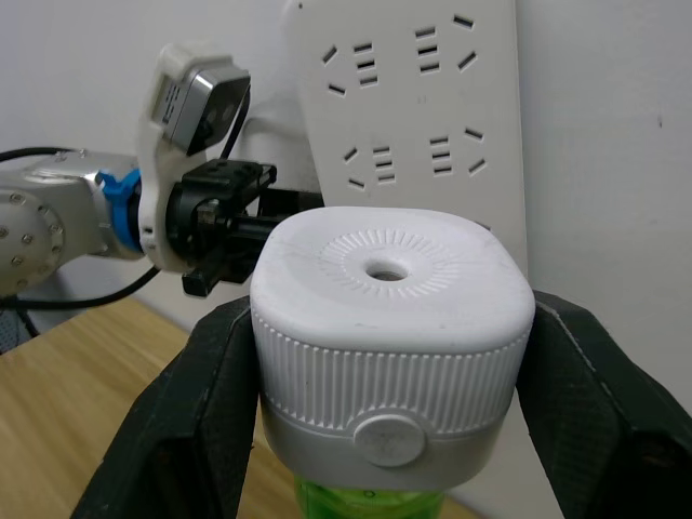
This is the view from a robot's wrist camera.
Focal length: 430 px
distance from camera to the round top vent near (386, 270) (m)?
Roughly 0.097 m.
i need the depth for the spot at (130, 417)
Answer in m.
Roughly 0.061 m.
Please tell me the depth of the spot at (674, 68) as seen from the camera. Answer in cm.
Roughly 15.1 cm.
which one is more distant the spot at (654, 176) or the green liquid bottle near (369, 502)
The spot at (654, 176).
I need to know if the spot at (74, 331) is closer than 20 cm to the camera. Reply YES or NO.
NO.
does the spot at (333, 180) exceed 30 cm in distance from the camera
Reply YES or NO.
NO.
